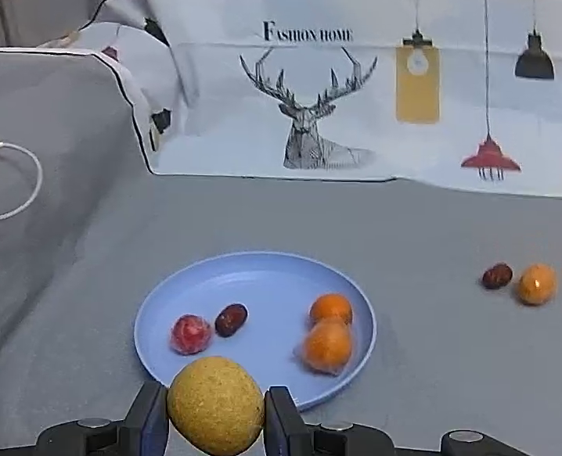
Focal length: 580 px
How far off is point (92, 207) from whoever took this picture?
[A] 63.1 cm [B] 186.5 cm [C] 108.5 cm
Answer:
[A] 63.1 cm
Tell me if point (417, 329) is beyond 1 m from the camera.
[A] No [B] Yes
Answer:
[A] No
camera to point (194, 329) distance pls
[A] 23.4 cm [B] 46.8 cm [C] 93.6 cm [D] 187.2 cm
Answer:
[B] 46.8 cm
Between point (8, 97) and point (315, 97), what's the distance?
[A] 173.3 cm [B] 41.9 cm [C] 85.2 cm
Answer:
[B] 41.9 cm
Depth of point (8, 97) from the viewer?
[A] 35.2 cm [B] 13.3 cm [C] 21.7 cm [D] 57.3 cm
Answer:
[D] 57.3 cm
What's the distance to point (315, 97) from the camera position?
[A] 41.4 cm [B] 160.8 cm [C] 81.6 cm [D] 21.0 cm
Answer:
[C] 81.6 cm
